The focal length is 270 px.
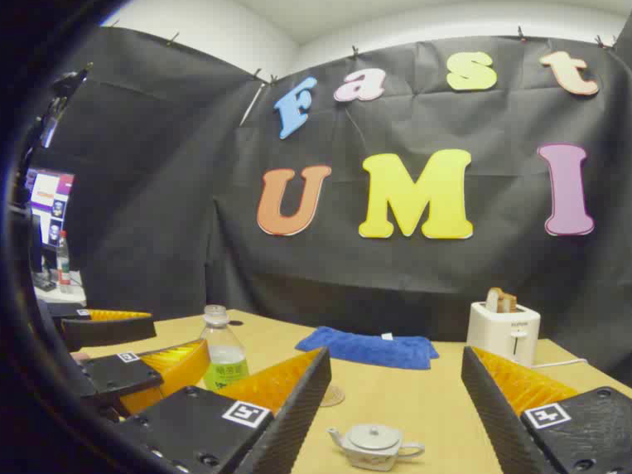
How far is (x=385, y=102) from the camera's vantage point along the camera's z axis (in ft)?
2.925

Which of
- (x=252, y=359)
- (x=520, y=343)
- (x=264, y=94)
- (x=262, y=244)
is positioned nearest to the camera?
(x=520, y=343)

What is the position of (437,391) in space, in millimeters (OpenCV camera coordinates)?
(201, 340, 382)

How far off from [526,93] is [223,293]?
4.960 feet

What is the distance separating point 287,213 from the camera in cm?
100.2

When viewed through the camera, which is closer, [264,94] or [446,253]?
[446,253]

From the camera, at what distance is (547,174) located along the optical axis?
0.499 meters

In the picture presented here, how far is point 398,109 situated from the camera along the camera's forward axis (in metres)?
0.854

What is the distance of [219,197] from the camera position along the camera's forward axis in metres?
1.190

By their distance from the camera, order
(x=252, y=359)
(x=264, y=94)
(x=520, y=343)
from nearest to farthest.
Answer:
(x=520, y=343), (x=252, y=359), (x=264, y=94)

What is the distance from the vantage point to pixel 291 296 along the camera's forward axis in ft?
3.026

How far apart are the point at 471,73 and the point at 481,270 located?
858 millimetres

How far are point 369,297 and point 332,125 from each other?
2.515 ft

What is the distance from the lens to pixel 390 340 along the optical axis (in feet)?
2.213

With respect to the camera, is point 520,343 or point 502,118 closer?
point 520,343

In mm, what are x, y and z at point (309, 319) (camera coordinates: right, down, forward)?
(-37, 320, 880)

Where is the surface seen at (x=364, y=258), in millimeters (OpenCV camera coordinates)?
(147, 74, 805)

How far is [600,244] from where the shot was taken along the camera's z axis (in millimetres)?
386

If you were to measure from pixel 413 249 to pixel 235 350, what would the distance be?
0.607 metres

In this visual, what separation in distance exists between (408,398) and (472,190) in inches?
25.18

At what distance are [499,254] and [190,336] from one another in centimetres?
90.6

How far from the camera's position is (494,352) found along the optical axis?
38.3cm

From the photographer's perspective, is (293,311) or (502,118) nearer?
(502,118)
